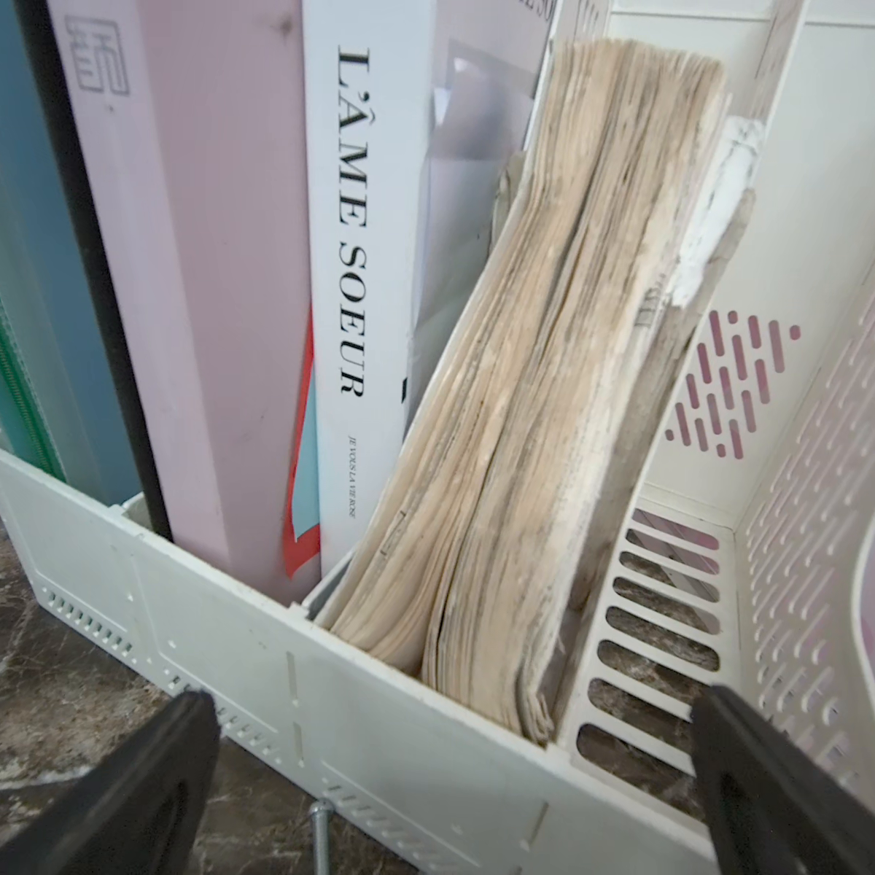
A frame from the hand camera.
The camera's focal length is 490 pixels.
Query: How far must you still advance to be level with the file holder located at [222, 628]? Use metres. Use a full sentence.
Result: The forward distance from the fingertips along the tool axis to the file holder located at [222, 628] is 0.056 m.
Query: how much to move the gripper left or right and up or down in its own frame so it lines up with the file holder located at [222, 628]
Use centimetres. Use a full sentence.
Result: The alignment correction needed for the file holder located at [222, 628] in the end effector's frame is 7.5 cm left and 3.7 cm down.
